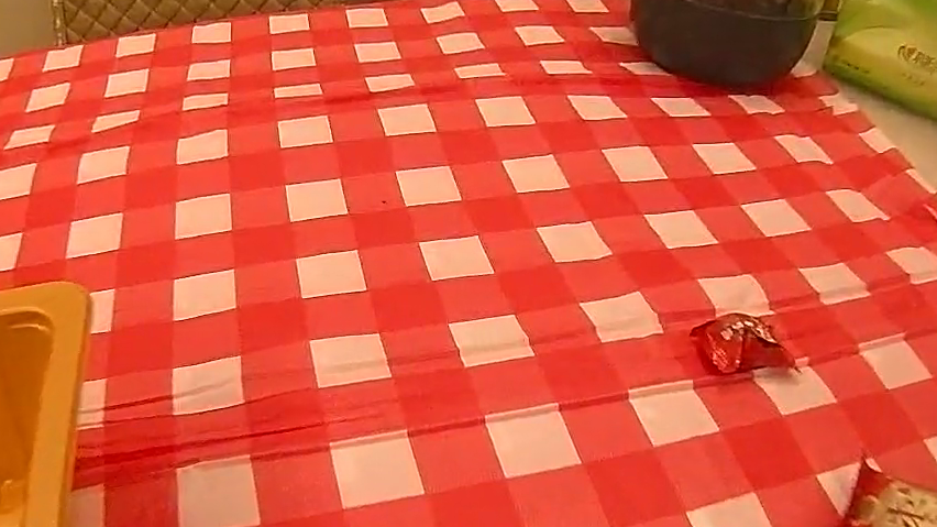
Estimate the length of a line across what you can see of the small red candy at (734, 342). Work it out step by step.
Real size ≈ 3.3 cm
Edges: (697, 347), (778, 338)
Apparent size = sqrt((778 - 697)^2 + (347 - 338)^2) = 81 px
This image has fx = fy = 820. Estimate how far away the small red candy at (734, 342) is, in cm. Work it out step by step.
Depth = focal length * real size / apparent size = 820 * 3.3 / 81 = 33.4 cm
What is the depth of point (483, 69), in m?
0.49
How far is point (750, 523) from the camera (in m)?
0.28
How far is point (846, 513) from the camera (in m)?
0.27
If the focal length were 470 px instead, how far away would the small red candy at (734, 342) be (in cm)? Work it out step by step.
Depth = focal length * real size / apparent size = 470 * 3.3 / 81 = 19.1 cm
